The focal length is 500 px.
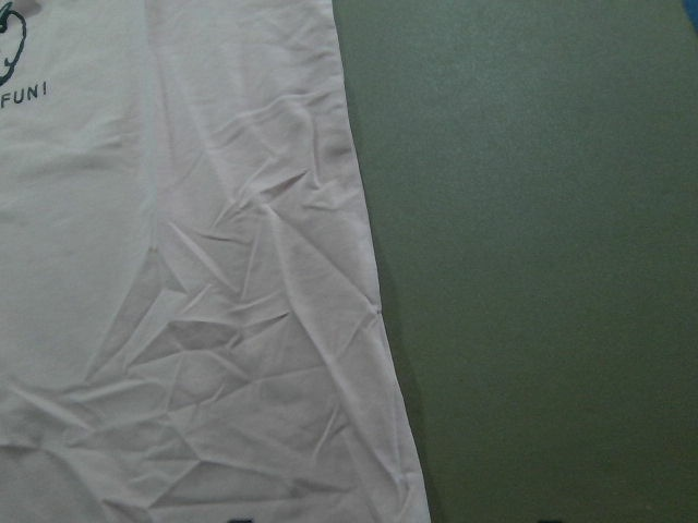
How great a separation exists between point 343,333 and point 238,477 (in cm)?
7.8

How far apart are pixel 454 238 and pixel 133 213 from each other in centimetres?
17.0

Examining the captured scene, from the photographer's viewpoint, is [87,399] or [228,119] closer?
[87,399]

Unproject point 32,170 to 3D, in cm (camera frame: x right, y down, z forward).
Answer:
(-18.6, -5.2, 29.4)

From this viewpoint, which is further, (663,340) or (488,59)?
(488,59)

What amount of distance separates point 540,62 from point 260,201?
0.154 meters

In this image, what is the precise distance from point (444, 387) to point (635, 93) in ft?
0.528

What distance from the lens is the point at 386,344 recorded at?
0.737ft

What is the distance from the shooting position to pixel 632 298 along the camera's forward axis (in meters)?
0.209

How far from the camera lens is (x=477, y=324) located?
0.721 feet

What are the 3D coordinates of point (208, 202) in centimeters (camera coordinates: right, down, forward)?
(-7.4, -3.0, 26.3)

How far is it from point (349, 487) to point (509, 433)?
0.070 metres

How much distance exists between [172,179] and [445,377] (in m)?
0.174

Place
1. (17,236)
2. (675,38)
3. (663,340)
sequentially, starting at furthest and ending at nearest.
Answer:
(17,236)
(675,38)
(663,340)

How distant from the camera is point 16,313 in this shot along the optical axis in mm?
269

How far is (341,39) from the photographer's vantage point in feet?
0.899

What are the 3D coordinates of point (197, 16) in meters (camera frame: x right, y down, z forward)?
(-0.090, -0.143, 0.297)

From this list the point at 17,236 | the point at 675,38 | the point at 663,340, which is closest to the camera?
the point at 663,340

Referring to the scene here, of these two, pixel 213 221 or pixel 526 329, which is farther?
pixel 213 221

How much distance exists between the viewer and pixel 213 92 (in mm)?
281

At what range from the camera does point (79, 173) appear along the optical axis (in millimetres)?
286

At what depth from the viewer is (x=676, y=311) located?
0.671ft

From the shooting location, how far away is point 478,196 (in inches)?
9.24
